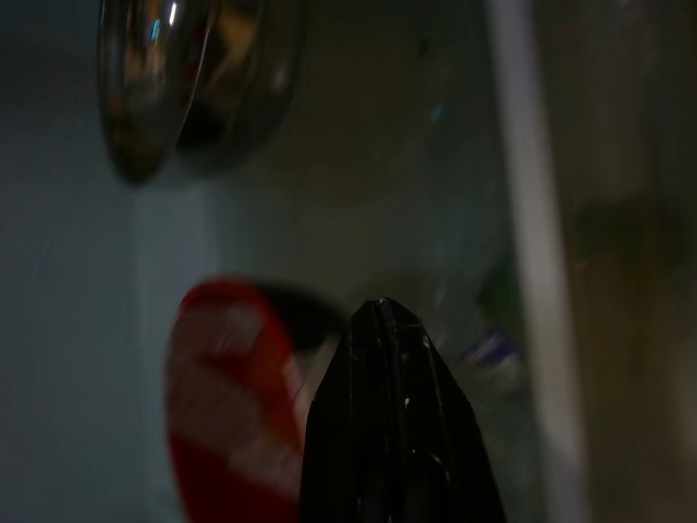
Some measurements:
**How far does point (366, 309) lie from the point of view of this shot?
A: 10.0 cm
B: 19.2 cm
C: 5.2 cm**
A

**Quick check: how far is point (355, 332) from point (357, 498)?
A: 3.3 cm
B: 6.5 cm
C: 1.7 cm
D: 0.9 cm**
A

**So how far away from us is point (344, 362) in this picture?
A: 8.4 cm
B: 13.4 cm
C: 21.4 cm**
A

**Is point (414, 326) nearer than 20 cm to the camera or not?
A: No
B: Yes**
B

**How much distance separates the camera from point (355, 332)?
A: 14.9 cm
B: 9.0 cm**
B

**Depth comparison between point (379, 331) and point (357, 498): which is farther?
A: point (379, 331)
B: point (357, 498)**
A

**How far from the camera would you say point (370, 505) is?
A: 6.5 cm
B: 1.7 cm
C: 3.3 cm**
A

